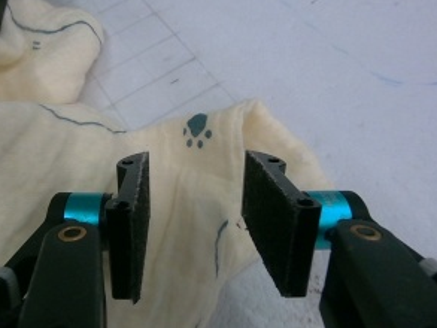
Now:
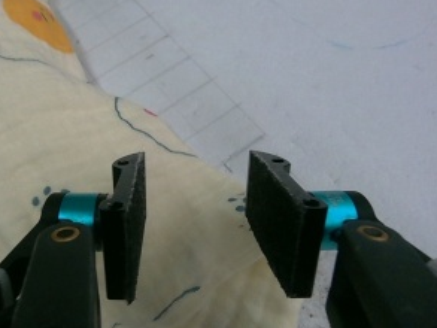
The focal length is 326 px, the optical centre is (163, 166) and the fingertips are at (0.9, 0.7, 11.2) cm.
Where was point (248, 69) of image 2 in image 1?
[284, 101]
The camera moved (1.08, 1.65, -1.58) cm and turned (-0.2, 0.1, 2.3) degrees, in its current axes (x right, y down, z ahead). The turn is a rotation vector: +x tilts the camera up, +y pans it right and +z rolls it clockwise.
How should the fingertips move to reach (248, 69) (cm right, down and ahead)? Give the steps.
In image 1: (284, 101)
Lens distortion: small
Without the rotation = (284, 101) rotated by (0.2, -0.1, -2.3) degrees = (281, 95)
Shift in x = 281 - 248 = 33 px
Pixels from centre = 281 - 163 = 118 px
Depth = (focal length × move right - pixels from centre × move ahead) / shift = (326 × 1.08 - 118 × (-1.58)) / 33 = (352.08 - (-186.44)) / 33 = 538.52 / 33 = 16.3 cm
Right of the camera = (x - centre x) × depth / focal length = (248 - 163) × 16.3 / 326 = 4.2 cm
Down from the camera = (y - centre y) × depth / focal length = (69 - 166) × 16.3 / 326 = -4.9 cm
Offset = (right, down, depth) - fingertips = (4.2, -4.9, 16.3) - (0.9, 0.7, 11.2) = (3.3, -5.6, 5.1) cm
If I closed now, would that point be between the fingertips? no
